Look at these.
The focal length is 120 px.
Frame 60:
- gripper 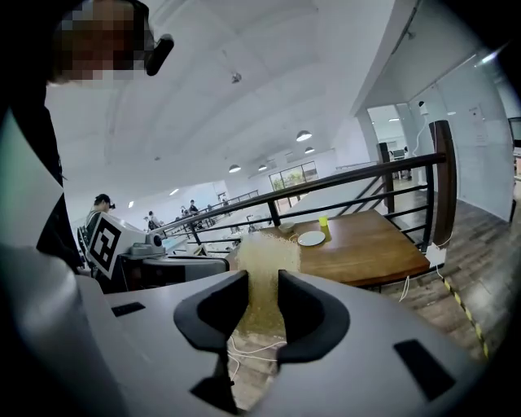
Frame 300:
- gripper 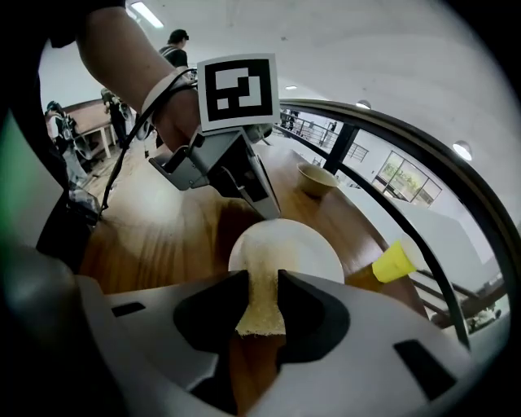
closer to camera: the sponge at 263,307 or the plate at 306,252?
The sponge is nearer.
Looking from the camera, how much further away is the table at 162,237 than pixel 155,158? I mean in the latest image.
The gap is 0.03 m.
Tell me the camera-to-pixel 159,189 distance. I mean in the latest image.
That's 0.21 m.
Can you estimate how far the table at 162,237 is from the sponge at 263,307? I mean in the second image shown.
~0.16 m
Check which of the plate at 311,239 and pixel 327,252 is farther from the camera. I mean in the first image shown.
I'd go with the plate at 311,239.
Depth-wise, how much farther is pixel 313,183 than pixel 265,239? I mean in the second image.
Around 0.09 m deeper.
